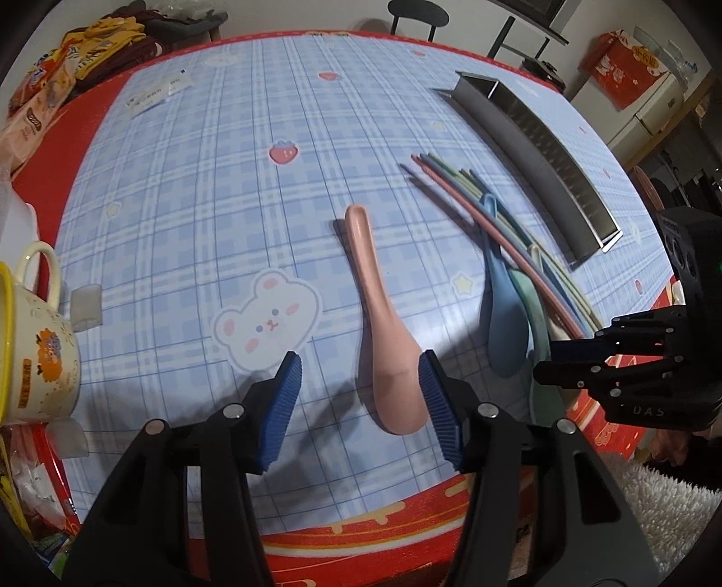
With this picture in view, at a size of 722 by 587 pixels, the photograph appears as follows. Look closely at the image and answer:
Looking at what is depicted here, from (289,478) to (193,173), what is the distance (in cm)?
23.1

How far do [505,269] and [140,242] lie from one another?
280 mm

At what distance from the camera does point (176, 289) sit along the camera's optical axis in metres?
0.152

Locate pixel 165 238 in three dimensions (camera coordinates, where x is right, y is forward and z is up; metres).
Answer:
(-0.140, 0.161, 0.037)

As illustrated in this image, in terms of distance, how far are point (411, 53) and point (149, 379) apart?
0.554 meters

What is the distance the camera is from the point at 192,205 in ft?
0.571

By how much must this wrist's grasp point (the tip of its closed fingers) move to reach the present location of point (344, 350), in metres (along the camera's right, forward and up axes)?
(-0.009, 0.031, -0.001)

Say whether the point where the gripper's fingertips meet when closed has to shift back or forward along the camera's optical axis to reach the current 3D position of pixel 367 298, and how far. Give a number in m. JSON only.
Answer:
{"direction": "forward", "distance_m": 0.040}

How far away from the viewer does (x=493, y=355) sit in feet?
0.568

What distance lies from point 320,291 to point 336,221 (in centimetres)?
5.3

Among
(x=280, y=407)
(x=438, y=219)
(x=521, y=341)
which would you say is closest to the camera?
(x=280, y=407)

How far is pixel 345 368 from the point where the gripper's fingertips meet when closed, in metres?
0.031

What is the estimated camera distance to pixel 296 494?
0.412 ft

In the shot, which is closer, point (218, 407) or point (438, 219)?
point (218, 407)

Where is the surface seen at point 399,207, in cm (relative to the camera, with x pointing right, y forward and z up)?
(3.0, 20.6, 6.4)

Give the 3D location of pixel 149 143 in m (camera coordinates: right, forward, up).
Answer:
(-0.209, 0.186, 0.144)

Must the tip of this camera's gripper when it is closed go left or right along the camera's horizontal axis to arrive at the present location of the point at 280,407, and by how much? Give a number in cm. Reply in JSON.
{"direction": "left", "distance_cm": 2.8}

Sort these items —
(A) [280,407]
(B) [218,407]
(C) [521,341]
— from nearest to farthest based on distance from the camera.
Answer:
(A) [280,407], (B) [218,407], (C) [521,341]

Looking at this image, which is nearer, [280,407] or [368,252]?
[280,407]

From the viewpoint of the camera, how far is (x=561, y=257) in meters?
0.231

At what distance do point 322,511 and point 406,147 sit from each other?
29.3 centimetres

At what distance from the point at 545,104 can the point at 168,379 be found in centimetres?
75.6

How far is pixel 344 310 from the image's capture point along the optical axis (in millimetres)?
170

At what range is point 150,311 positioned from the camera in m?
0.143

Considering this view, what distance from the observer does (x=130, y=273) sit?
147 millimetres

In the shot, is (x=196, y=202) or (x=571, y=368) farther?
(x=196, y=202)

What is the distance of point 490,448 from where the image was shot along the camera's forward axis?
0.059 m
